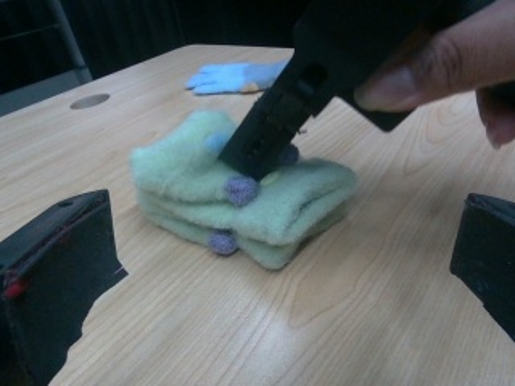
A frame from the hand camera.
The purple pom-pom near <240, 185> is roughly 1.5 centimetres across.
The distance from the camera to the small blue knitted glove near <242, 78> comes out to 39.5 centimetres.
